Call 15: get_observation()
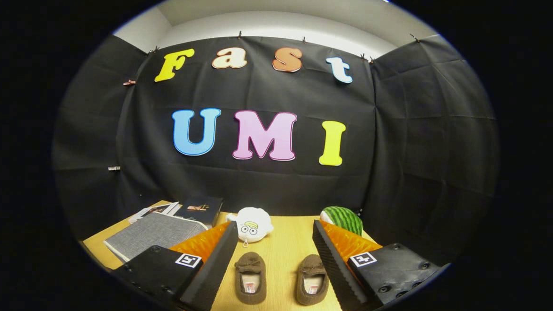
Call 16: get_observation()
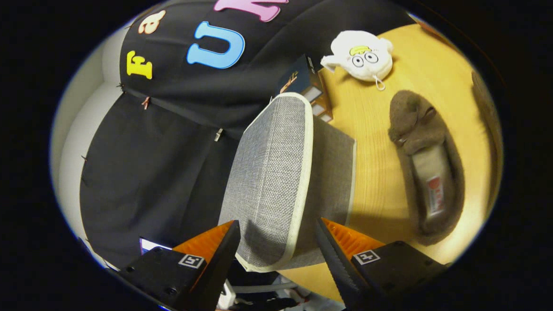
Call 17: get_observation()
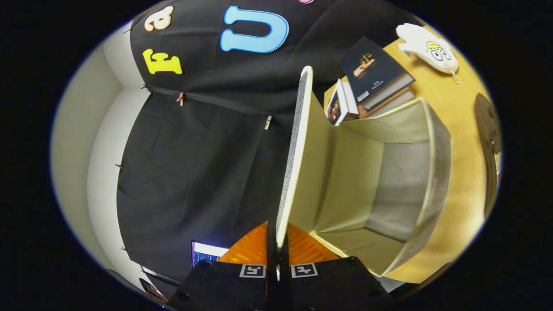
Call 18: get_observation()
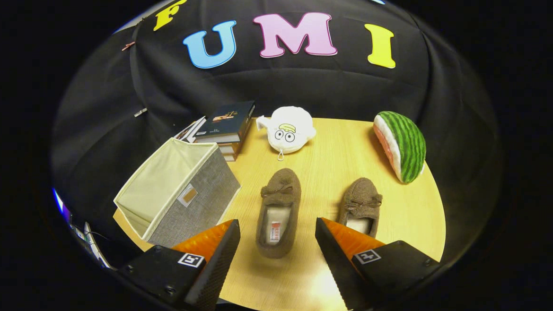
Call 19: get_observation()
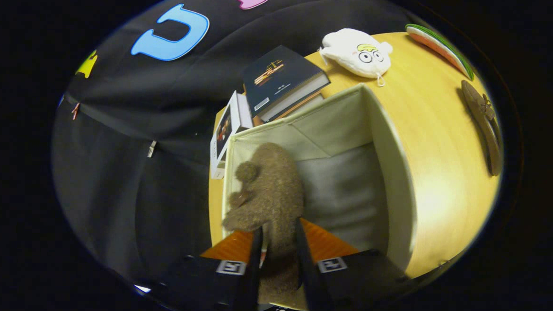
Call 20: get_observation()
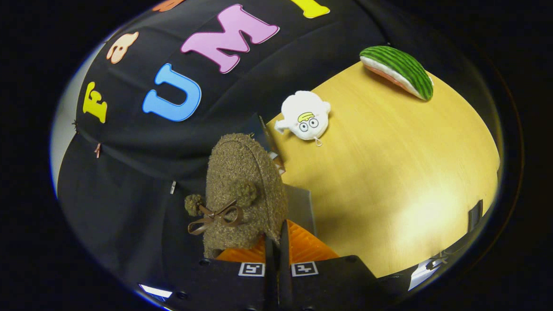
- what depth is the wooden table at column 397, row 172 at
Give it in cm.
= 28.8
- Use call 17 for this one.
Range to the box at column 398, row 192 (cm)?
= 26.6
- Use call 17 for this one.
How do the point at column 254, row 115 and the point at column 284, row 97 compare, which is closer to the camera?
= point at column 284, row 97
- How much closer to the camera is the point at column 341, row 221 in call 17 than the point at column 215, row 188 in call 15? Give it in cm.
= 59.4
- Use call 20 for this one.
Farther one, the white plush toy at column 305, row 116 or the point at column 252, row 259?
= white plush toy at column 305, row 116
